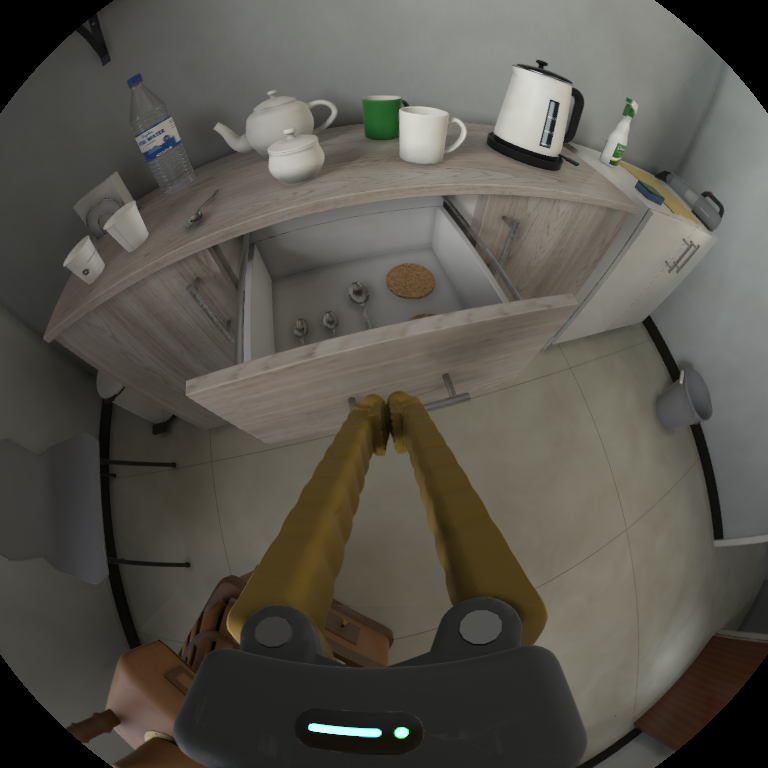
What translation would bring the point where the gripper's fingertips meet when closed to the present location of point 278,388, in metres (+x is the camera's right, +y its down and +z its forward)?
(-0.114, -0.024, 0.052)

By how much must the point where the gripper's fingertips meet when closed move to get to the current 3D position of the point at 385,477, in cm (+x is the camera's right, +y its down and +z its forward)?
(0.2, 29.6, 71.5)

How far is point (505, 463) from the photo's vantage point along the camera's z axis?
0.953m

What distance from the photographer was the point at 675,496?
0.812m

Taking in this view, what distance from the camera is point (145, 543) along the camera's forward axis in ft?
2.617

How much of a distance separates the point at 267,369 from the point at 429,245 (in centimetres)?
50.5

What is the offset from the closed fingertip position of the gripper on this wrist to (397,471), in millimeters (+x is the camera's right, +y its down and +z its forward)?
(44, 277, 723)

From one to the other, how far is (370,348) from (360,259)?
399 millimetres

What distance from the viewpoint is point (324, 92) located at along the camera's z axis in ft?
1.322

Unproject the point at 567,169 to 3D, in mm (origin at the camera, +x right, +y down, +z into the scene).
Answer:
(425, -497, 423)

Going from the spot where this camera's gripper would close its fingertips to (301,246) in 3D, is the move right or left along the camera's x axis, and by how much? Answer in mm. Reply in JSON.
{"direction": "left", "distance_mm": 169}

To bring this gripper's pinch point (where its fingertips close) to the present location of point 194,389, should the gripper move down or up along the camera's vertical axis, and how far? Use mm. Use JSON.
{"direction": "up", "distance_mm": 23}

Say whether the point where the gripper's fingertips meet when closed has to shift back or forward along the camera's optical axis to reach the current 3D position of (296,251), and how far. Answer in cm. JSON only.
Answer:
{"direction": "forward", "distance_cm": 28.2}

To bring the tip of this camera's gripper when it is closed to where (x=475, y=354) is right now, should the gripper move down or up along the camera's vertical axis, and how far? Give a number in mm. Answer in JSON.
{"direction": "up", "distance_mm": 65}

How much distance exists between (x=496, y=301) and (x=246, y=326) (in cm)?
38.1

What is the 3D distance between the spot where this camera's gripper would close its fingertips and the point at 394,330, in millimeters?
85

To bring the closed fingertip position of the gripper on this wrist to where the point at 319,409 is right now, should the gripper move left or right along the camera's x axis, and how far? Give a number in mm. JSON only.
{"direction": "left", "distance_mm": 89}

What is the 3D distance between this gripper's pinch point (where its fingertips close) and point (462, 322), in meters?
0.120

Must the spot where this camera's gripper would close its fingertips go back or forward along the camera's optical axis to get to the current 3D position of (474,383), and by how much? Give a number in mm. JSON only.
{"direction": "forward", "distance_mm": 210}

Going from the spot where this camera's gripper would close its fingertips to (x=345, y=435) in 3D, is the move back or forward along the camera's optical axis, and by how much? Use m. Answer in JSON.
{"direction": "back", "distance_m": 0.063}
